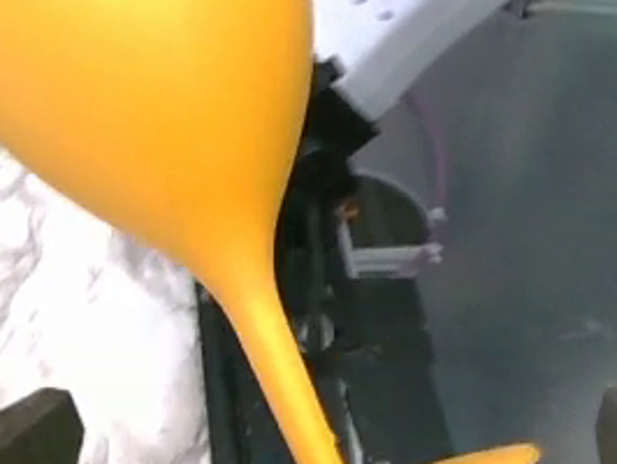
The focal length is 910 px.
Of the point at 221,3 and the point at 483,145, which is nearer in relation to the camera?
the point at 221,3

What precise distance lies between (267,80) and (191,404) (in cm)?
37.8

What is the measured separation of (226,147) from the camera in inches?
6.53

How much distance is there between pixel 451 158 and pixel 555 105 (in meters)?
0.130

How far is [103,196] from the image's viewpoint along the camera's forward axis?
171mm

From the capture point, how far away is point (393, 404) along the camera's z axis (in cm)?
54.0

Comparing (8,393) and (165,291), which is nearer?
(8,393)

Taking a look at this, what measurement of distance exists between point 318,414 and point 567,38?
0.727 meters

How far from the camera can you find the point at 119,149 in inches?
6.46

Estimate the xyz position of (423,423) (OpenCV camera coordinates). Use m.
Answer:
(0.069, 0.115, 0.535)

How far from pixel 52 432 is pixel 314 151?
365 millimetres

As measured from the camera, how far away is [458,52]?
77.9 cm

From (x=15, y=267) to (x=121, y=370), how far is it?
95 mm

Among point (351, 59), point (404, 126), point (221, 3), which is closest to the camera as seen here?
point (221, 3)

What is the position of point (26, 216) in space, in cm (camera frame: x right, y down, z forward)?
(-17.5, -0.9, 58.5)

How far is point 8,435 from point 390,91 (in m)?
0.393

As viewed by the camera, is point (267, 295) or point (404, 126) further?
point (404, 126)

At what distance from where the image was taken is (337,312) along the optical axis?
22.55 inches

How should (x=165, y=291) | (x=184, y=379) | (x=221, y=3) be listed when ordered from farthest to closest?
(x=165, y=291) → (x=184, y=379) → (x=221, y=3)

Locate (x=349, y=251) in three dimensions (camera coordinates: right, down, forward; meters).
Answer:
(0.028, 0.014, 0.611)

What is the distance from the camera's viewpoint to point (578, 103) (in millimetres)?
766

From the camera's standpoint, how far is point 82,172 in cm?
16.9

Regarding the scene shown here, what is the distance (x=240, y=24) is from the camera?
6.44 inches
